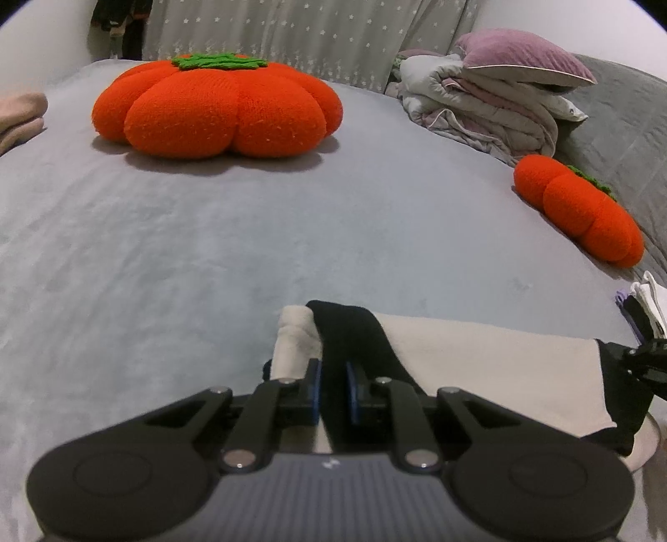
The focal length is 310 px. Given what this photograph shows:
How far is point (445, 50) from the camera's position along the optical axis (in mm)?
1696

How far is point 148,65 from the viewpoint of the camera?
31.6cm

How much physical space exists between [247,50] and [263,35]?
15.9 centimetres

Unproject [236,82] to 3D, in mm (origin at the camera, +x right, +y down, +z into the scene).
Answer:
(-113, -252, 299)

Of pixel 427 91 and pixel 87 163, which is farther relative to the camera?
pixel 427 91

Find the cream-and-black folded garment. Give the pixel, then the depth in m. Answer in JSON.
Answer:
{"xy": [479, 367], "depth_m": 0.186}

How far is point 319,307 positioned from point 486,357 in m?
0.119

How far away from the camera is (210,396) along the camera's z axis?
89mm

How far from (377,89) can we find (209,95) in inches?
83.70

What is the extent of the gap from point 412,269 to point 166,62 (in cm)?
46.4

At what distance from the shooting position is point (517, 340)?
21.2cm

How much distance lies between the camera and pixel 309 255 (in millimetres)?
248

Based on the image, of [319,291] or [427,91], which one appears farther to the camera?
[427,91]

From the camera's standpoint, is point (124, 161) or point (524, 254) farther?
point (524, 254)

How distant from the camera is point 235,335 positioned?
0.585 feet

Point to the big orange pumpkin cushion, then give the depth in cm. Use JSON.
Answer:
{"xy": [217, 109], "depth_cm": 27.5}

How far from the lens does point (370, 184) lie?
380 mm

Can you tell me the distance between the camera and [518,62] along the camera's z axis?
560 mm

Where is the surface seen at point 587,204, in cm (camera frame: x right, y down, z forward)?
(49.6, -17.4, 43.6)
